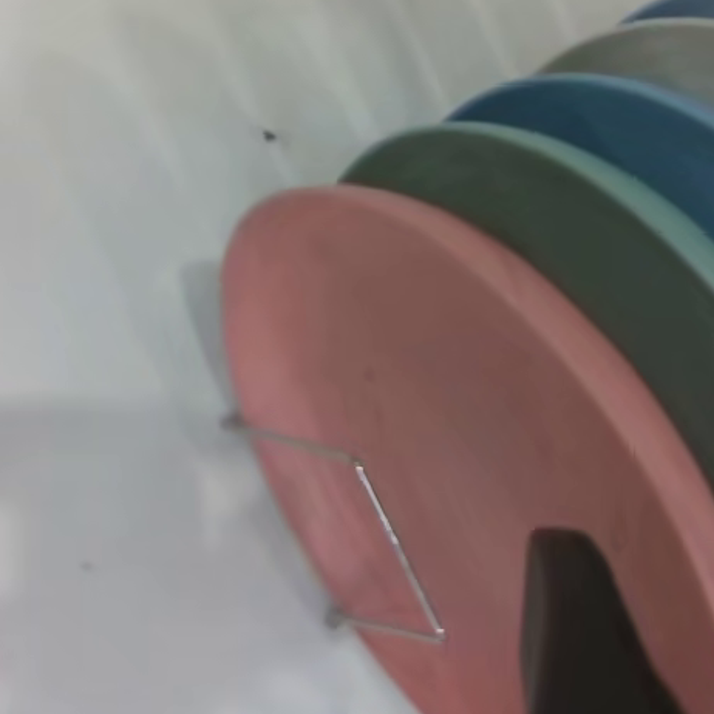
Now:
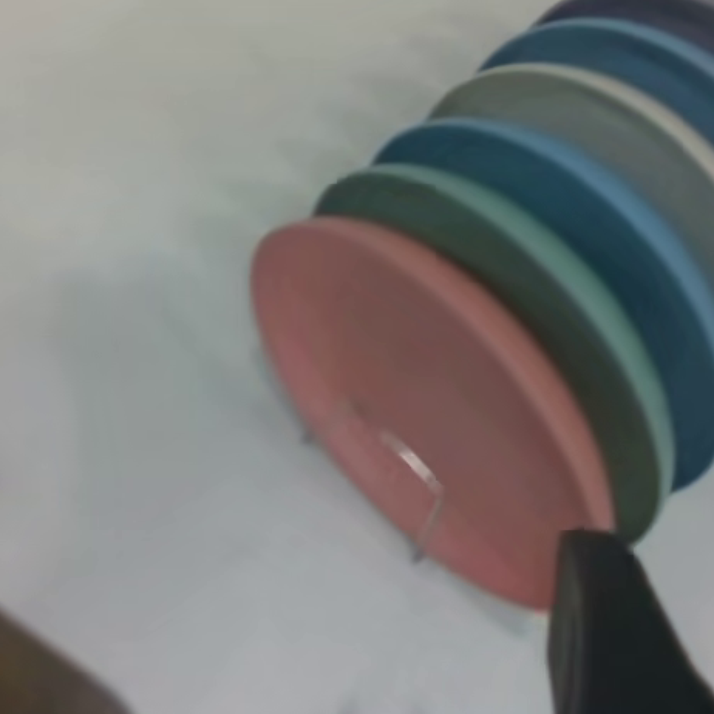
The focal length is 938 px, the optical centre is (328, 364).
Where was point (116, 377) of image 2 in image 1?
out of view
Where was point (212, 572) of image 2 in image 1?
[43, 583]
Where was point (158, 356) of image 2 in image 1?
[38, 242]
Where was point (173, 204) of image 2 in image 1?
[117, 8]
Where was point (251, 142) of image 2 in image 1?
out of view
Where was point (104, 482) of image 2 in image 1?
out of view
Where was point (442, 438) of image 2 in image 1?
[456, 554]
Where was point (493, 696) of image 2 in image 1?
out of view
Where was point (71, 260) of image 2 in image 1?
out of view
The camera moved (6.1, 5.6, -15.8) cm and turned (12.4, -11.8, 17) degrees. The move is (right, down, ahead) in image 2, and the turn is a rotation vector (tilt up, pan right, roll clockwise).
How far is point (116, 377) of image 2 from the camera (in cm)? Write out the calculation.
Same point in image 1: out of view, so can't triangulate
Depth by eye ≈ 49.6 cm
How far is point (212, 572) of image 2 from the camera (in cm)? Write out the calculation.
Same point in image 1: (43, 583)
Lens distortion: small
Without the rotation = (43, 583) rotated by (-12.4, 11.8, -17) degrees = (337, 849)
Shift in y = 849 - 572 = 277 px
Pixels from centre = 849 - 364 = 485 px
Depth = (focal length · move down - pixels from centre · move ahead) / shift = (938 · 5.6 - 485 · (-15.8)) / 277 = (5252.8 - (-7663)) / 277 = 12915.8 / 277 = 46.6 cm
